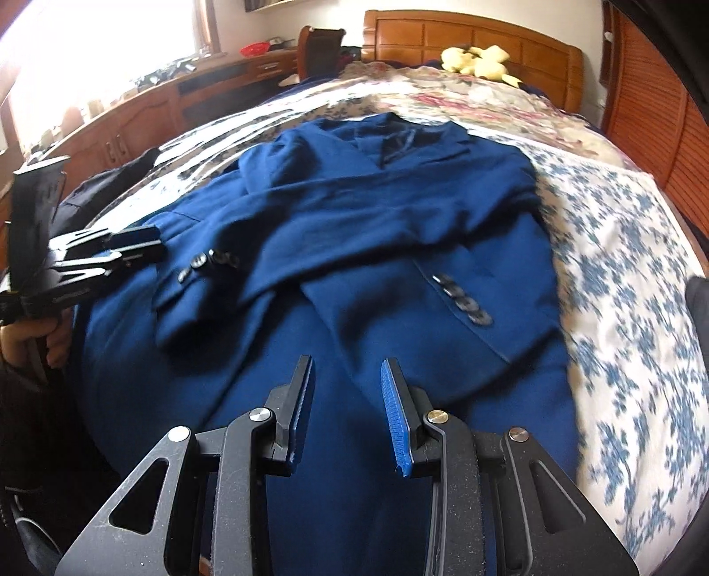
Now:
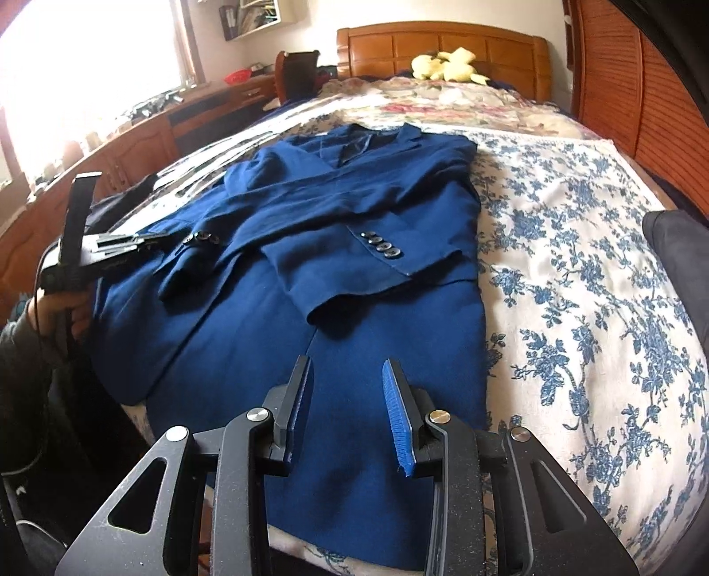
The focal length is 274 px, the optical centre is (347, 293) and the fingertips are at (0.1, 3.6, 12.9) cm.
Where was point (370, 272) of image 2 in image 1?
[461, 350]
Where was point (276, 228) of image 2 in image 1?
[321, 256]
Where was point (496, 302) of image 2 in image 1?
[578, 388]
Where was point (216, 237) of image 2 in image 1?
[235, 258]
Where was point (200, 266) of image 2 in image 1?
[215, 302]
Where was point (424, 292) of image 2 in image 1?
[521, 383]
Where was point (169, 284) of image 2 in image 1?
[173, 333]
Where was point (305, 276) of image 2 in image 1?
[377, 350]
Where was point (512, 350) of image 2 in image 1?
[591, 449]
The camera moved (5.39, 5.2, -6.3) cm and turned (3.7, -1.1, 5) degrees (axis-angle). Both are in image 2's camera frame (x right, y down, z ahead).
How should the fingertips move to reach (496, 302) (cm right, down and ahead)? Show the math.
Match in image 1: (578, 388)
Lens distortion: too large to triangulate
Estimated depth: about 18.4 cm
Right of the camera: about 11.2 cm
Down from the camera: about 0.7 cm
Offset = (right, down, depth) - fingertips = (11.2, 0.7, 18.4) - (0.1, 3.6, 12.9) = (11.1, -2.9, 5.5) cm
Would the fingertips close on that exact spot? no
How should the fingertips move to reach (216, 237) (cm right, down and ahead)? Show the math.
Match in image 1: (235, 258)
Lens distortion: too large to triangulate
Estimated depth: about 26.2 cm
Right of the camera: about -13.9 cm
Down from the camera: about -6.0 cm
Offset = (right, down, depth) - fingertips = (-13.9, -6.0, 26.2) - (0.1, 3.6, 12.9) = (-14.0, -9.6, 13.3) cm
Would the fingertips close on that exact spot? no
